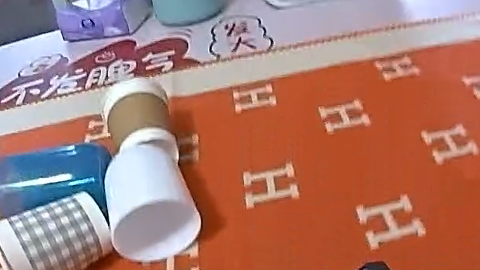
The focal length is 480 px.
[request] Picture the camera frozen in place: which way must the blue cup near 26,181 move to reach the horizontal centre of the image?
[reply] Right
[request] which direction in depth does the blue cup near 26,181 travel to get to the purple tissue box near 125,12: farther from the camera or closer to it?
[reply] Farther
[request] The blue cup near 26,181 doesn't move. Which way, right or left, does the purple tissue box near 125,12 need to travel in the image to reach it?
[reply] Left
[request] Which way along the image's horizontal axis does the white cup near 155,219 need to go to meet the blue cup near 26,181? Reply with left or right.
[reply] Left
[request] Quick check: is the white cup near 155,219 more than 4 cm wide?
[reply] Yep
